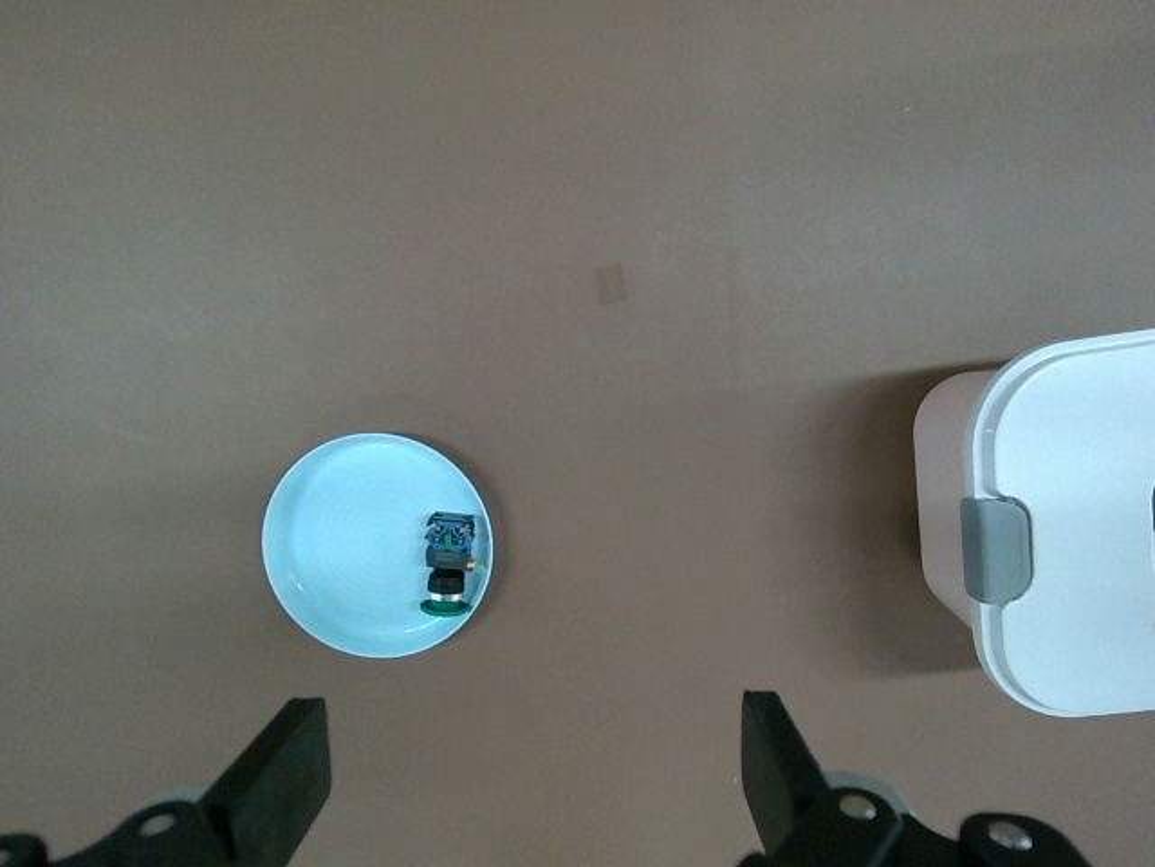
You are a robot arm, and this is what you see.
Real-world size check: the grey clip or the blue plate @ (343, 540), which is smaller?

The grey clip.

Which direction, right or left, would a robot push the grey clip to get it to the blue plate @ (343, 540)?

Left.

